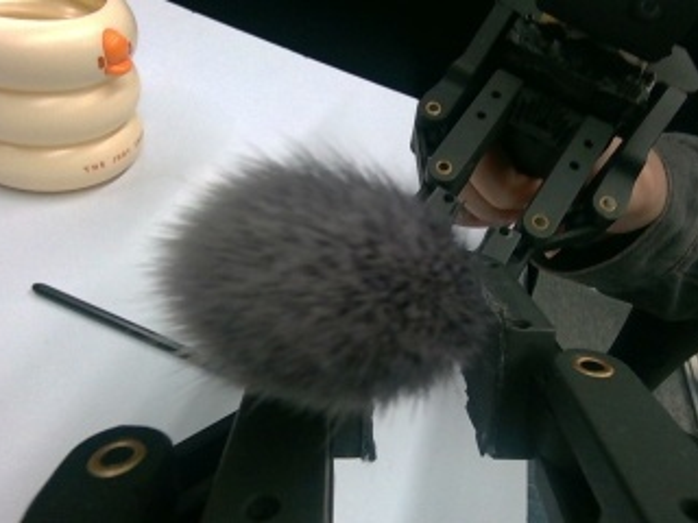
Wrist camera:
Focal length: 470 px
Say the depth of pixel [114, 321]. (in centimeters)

23.4 centimeters, roughly.

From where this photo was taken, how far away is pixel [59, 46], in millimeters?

224 millimeters from the camera.

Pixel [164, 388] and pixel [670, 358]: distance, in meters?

0.446 meters

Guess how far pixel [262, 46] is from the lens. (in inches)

That's 18.4 inches.

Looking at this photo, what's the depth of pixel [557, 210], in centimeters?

I'd estimate 14.4 centimeters.

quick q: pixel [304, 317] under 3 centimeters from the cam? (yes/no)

No.

